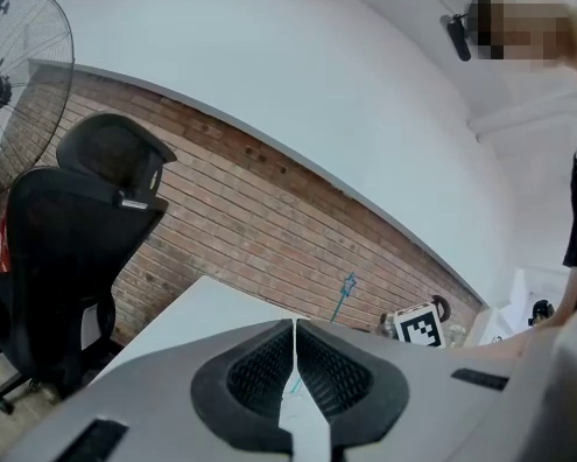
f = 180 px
Operator: Tell me how far into the scene pixel x=441, y=147 sits, measured from the camera. Answer in a sentence.
Robot: The camera is 92.4 cm from pixel x=441, y=147.
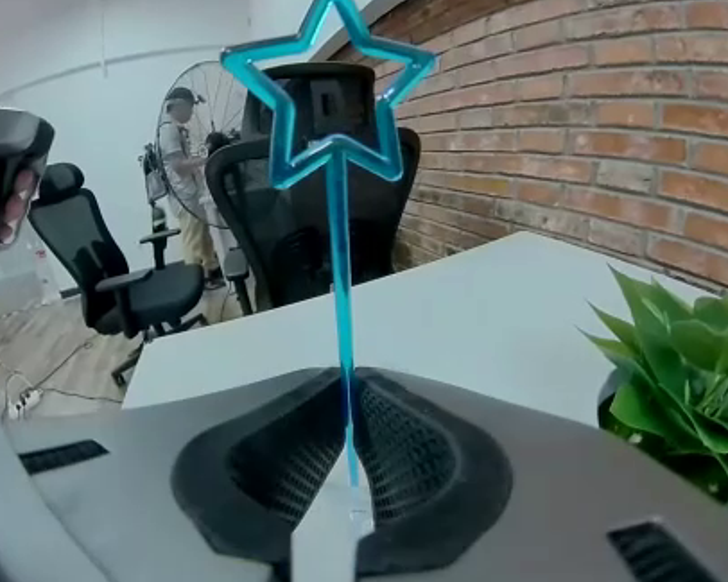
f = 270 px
Operator: Tell me how far into the scene pixel x=158, y=310 sits, measured from the camera. Answer in a sentence.
Robot: The camera is 104.5 cm from pixel x=158, y=310.
